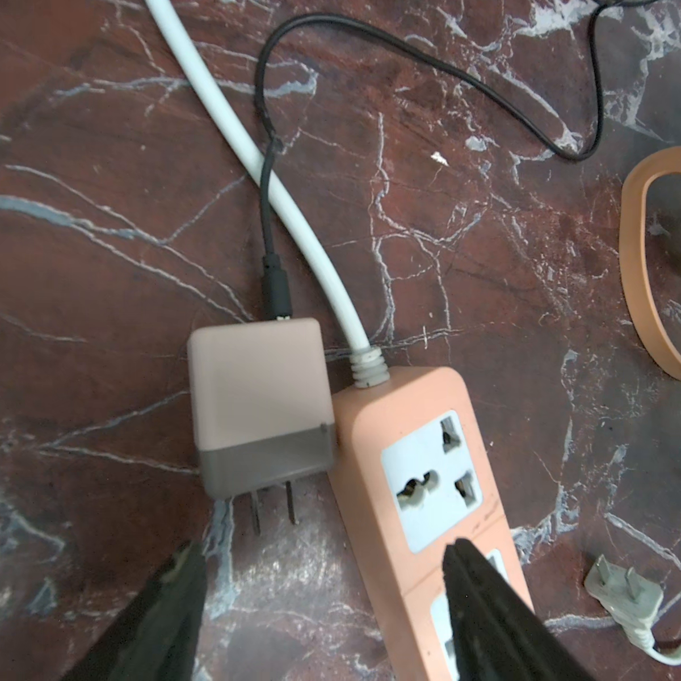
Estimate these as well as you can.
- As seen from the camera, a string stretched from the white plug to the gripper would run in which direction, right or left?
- Left
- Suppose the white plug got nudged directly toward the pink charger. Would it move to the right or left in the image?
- Left
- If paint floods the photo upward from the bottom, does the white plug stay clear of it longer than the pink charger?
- No
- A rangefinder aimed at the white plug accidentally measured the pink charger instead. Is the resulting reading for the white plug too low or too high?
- Too low
